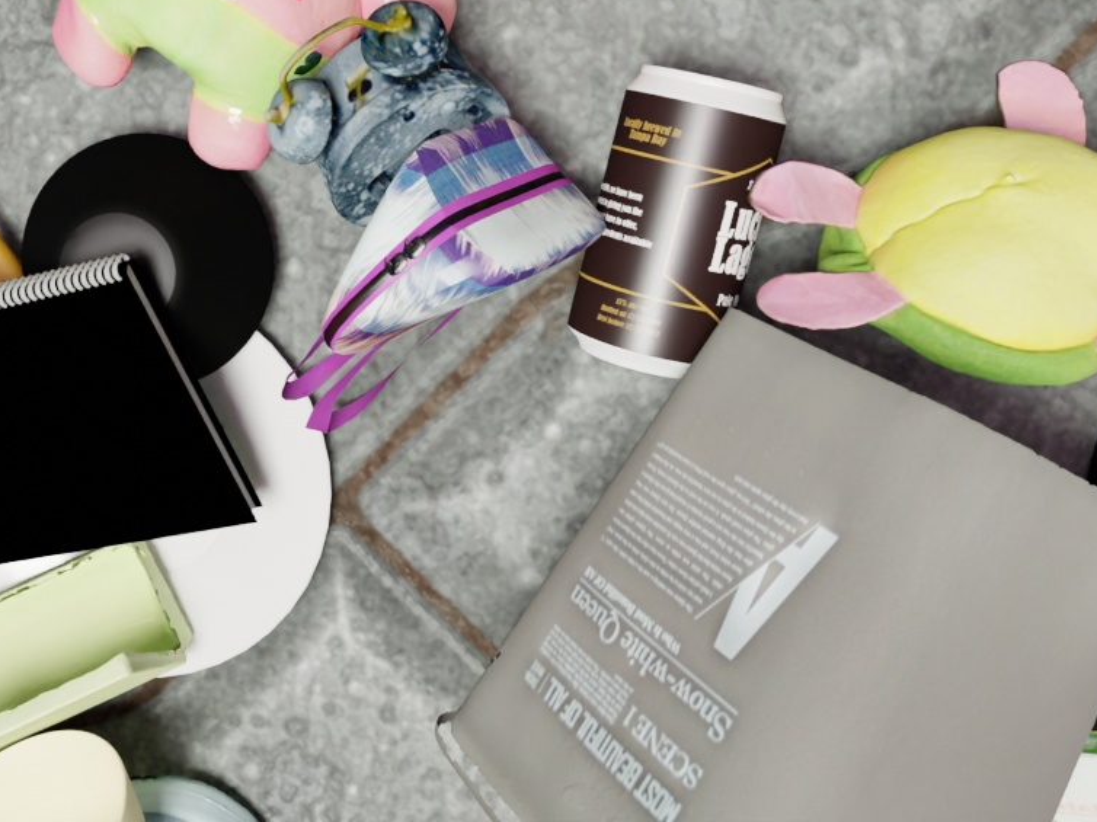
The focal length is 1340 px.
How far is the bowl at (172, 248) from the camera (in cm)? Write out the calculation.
Opposite edges: (51, 175), (268, 308)
Actual size ≈ 11.8 cm
Size in pixels = √((268 - 51)² + (308 - 175)²) = 255 px
Depth = focal length × actual size / size in pixels = 1340 × 11.8 / 255 = 62.0 cm
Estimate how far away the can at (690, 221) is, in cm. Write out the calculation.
Opposite edges: (717, 77), (642, 373)
Actual size ≈ 13.6 cm
Size in pixels = √((717 - 642)² + (373 - 77)²) = 305 px
Depth = focal length × actual size / size in pixels = 1340 × 13.6 / 305 = 59.8 cm
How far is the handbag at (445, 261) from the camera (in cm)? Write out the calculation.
Opposite edges: (284, 397), (574, 185)
Actual size ≈ 16.1 cm
Size in pixels = √((574 - 284)² + (397 - 185)²) = 359 px
Depth = focal length × actual size / size in pixels = 1340 × 16.1 / 359 = 60.1 cm
